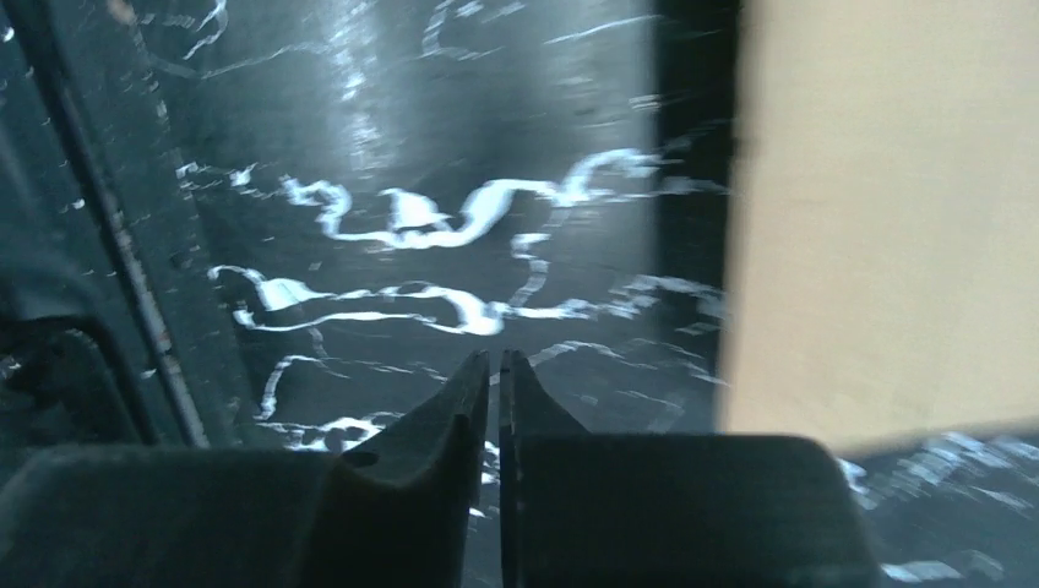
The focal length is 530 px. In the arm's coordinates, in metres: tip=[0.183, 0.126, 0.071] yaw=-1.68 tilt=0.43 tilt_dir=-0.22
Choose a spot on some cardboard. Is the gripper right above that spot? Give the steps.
Cardboard: at (881, 343)
Spot straight below the gripper: (490, 273)
Gap right in the image ≈ 0.117 m
Gap up in the image ≈ -0.001 m
Image right, in the arm's axes = (cos(yaw), sin(yaw)) = (cos(-1.68), sin(-1.68)) = (-0.109, -0.994)
Image up, in the arm's axes = (-sin(yaw), cos(yaw)) = (0.994, -0.109)
Move = gap right × image right + gap up × image up = 0.117 × (-0.109, -0.994) + (-0.001) × (0.994, -0.109) = (-0.014, -0.116) m
Target = tip + move = (0.183, 0.126) + (-0.014, -0.116) = (0.169, 0.010) m
Distance to move = √((-0.014)² + (-0.116)²) = 0.117 m
Lined up (within 0.02 m)? 0.117 ≥ 0.02, so no
